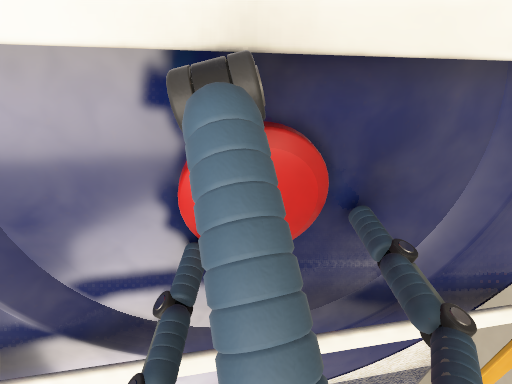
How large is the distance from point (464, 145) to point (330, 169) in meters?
0.090

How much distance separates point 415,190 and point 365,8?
0.145 m

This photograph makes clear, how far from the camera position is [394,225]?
8.48 inches

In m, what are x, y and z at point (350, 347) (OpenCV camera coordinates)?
(0.073, 0.120, 0.221)

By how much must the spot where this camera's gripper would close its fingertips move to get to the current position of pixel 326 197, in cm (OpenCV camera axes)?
(4.1, 0.3, 0.1)

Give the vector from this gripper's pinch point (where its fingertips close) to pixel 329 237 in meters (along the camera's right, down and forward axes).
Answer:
(0.052, 0.033, 0.034)

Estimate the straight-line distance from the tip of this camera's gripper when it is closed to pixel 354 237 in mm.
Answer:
88

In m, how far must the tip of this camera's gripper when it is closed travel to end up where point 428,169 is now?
0.114

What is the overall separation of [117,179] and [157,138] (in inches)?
1.31

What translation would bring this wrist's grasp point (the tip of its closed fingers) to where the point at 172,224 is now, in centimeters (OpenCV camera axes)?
(-5.4, 2.0, 0.2)

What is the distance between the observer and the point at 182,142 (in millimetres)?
149

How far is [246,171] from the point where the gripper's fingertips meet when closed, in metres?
0.130

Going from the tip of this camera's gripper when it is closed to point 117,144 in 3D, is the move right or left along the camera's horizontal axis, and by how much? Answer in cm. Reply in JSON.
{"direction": "left", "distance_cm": 7.2}

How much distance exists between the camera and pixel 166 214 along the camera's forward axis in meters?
0.173

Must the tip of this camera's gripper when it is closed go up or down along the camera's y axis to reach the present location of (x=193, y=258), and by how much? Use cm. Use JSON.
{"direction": "down", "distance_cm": 4.0}

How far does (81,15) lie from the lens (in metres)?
0.078

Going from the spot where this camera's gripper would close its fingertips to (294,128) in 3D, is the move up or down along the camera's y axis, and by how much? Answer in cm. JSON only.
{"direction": "up", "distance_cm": 3.5}

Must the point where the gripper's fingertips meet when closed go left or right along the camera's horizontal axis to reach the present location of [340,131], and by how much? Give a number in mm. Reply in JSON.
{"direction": "right", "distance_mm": 45}

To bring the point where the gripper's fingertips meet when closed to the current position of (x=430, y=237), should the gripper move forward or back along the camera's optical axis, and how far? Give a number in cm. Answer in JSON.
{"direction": "forward", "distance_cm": 5.2}

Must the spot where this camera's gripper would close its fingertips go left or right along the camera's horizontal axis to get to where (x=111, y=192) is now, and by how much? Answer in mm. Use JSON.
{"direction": "left", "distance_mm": 82}
